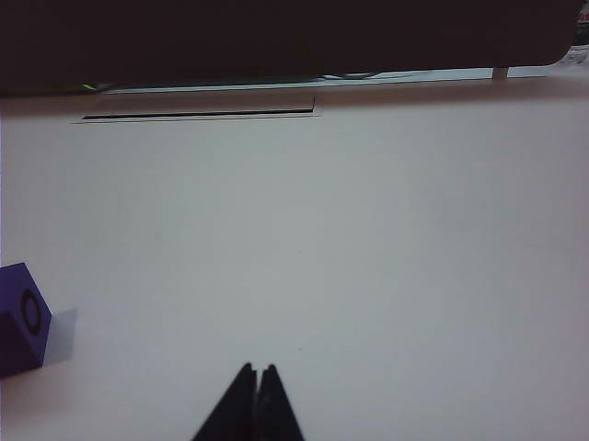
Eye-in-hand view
what depth is the purple number block at <20, 320> at
a) 25.4 centimetres b) 12.8 centimetres c) 6.5 centimetres d) 50.4 centimetres
=> a
Looking from the camera, how much further away is the point at <400, 100> than the point at <338, 398>?
a) 10.3 centimetres b) 42.7 centimetres c) 21.0 centimetres
=> b
Depth reading at the point at <318, 219>?
a) 23.4 centimetres b) 39.8 centimetres
=> b
how far is it the purple number block at <20, 320> to the point at <310, 259>
a) 20.2 centimetres b) 36.8 centimetres
=> a
